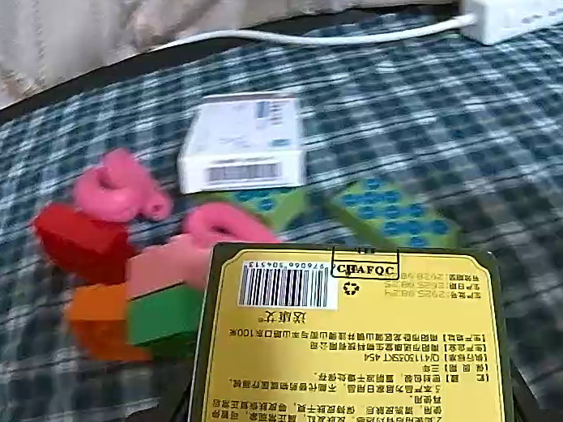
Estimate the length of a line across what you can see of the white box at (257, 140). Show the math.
True size ≈ 6.4 cm
Opposite edges: (183, 146), (301, 138)
Size in the image = √((301 − 183)² + (146 − 138)²) = 118 px
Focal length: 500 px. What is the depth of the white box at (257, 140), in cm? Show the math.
Depth = focal length × true size / size in the image = 500 × 6.4 / 118 = 27.1 cm
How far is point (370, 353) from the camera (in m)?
0.096
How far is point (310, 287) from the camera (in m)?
0.103
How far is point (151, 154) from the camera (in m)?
0.319
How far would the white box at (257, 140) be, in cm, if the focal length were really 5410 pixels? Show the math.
Depth = focal length × true size / size in the image = 5410 × 6.4 / 118 = 293.4 cm
